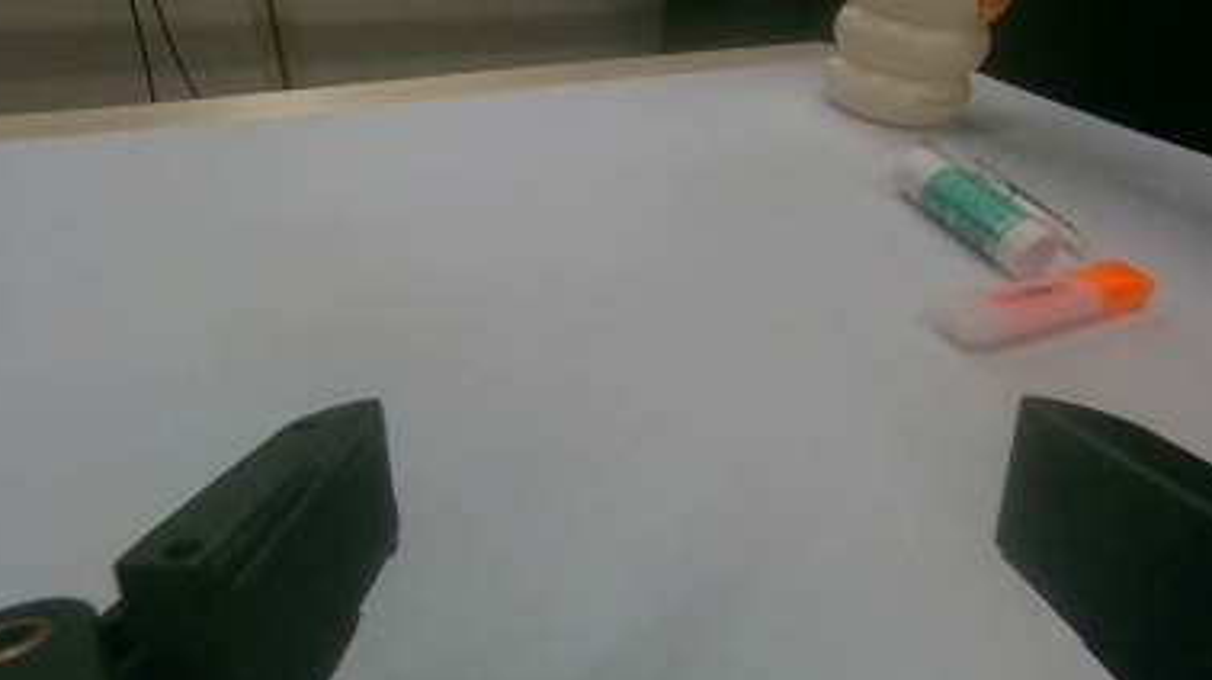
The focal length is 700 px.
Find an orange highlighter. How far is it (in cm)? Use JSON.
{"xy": [1043, 306], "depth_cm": 28.7}
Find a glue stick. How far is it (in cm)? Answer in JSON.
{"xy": [979, 216], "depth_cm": 33.5}
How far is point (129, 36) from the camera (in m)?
1.162
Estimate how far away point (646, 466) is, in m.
0.213
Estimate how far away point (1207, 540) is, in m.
0.064
